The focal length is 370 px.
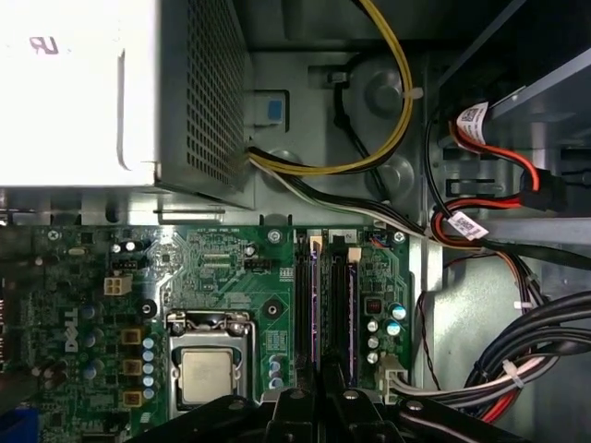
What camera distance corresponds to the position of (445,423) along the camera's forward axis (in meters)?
0.090

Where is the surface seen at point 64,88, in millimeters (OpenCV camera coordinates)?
(-47, -28, 74)

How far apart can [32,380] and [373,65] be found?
0.280m

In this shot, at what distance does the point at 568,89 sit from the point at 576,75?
0.041 ft

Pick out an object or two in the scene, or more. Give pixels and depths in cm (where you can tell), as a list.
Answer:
- narrow strip (317, 305)
- silver power supply (83, 91): 7.4 cm

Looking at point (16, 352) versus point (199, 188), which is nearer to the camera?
point (199, 188)

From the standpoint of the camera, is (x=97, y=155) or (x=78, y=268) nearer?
(x=97, y=155)

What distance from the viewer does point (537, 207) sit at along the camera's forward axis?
0.457ft

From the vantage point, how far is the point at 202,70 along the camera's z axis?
10.8cm

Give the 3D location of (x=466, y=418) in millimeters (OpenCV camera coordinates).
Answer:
(44, 49, 92)

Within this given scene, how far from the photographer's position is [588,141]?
198mm

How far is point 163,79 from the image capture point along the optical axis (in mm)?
76

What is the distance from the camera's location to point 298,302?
21.0 cm

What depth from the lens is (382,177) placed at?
0.736 ft

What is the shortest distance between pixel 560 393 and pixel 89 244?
309 mm

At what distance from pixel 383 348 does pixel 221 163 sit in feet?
0.460

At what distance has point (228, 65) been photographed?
0.147m

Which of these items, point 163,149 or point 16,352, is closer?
point 163,149
